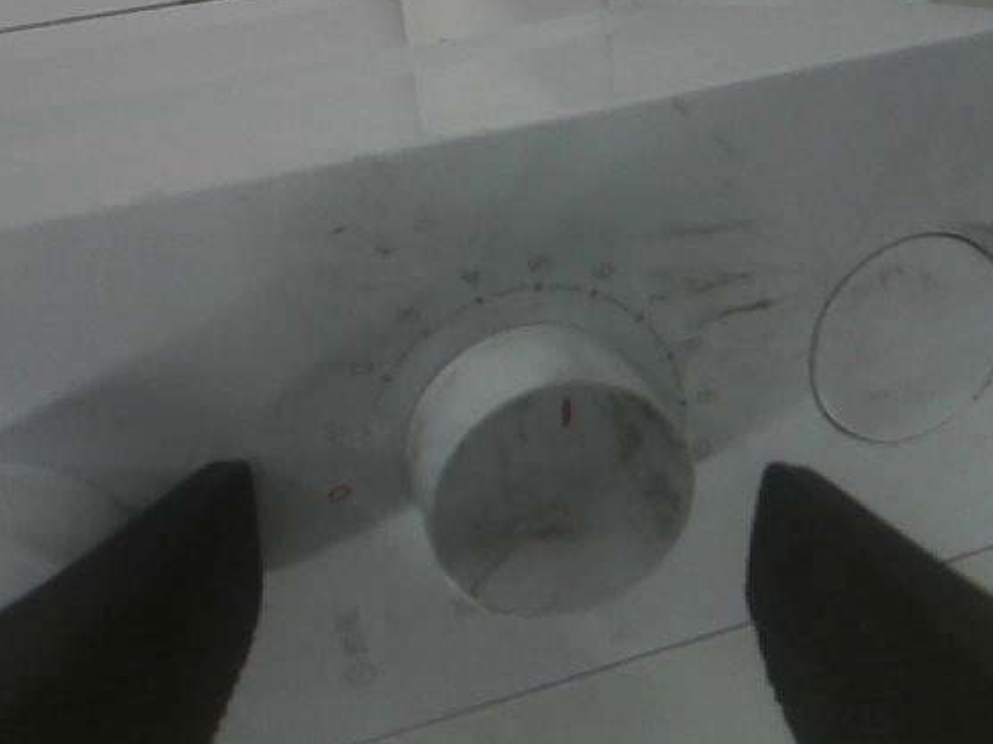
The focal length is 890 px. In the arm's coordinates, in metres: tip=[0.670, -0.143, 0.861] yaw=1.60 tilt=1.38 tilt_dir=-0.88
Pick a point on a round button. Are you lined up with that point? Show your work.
Round button: pixel (910, 341)
Spot straight below the gripper: (589, 509)
Error right in the picture: about -0.015 m, after correcting for the viewing angle (in raw pixels, the point is right of the landing spot)
Error up in the picture: about -0.003 m
Picture right, in the arm's axes = (cos(yaw), sin(yaw)) = (cos(1.60), sin(1.60)) = (-0.029, 1.000)
Picture up, in the arm's axes = (-sin(yaw), cos(yaw)) = (-1.000, -0.029)
Move = error right * picture right + error up * picture up = -0.015 * (-0.029, 1.000) + (-0.003) * (-1.000, -0.029) = (0.003, -0.015) m
New position = tip + move = (0.670, -0.143) + (0.003, -0.015) = (0.673, -0.158) m
Distance to move = sqrt(0.003^2 + (-0.015)^2) = 0.015 m
Lined up (within 0.02 m)? 0.015 < 0.02, so yes
